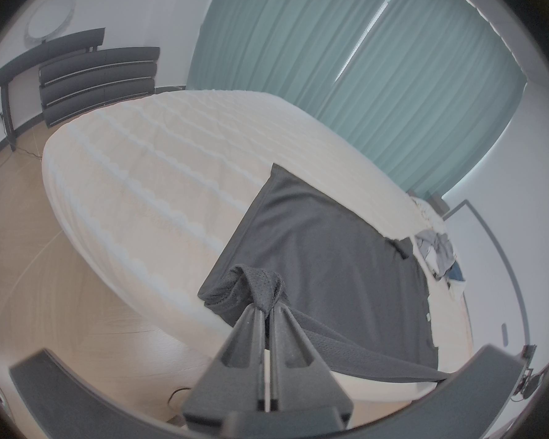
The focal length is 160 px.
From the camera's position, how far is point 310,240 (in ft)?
0.872

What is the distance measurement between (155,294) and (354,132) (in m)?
1.795

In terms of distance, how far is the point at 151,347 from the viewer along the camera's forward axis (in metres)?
0.321

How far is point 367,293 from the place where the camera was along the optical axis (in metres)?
0.252

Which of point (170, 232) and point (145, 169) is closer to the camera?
point (170, 232)

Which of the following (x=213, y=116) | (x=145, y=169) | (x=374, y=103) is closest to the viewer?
(x=145, y=169)

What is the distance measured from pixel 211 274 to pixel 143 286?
0.077 metres

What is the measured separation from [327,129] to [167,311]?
4.263 ft

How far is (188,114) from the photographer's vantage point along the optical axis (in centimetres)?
34.3

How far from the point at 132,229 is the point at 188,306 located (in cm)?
11.0

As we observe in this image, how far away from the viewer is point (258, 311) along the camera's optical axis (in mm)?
76

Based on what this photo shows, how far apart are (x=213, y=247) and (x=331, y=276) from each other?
7.13 inches

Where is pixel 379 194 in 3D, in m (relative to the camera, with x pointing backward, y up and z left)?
(-0.670, 0.119, -0.491)

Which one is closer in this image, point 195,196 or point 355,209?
point 195,196

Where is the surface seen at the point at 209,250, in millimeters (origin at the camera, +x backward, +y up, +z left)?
(-180, -37, 77)

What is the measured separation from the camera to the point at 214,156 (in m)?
0.285

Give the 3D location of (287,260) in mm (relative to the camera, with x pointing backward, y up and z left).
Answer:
(-220, -57, -19)

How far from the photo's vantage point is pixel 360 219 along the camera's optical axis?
15.88 inches

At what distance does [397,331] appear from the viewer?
229 millimetres

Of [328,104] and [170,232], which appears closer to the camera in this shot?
[170,232]

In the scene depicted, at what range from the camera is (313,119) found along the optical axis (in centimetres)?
103.9

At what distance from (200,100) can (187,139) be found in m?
0.276

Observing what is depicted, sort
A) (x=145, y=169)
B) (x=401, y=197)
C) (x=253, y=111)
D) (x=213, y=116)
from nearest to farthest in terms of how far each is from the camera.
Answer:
(x=145, y=169) → (x=213, y=116) → (x=253, y=111) → (x=401, y=197)
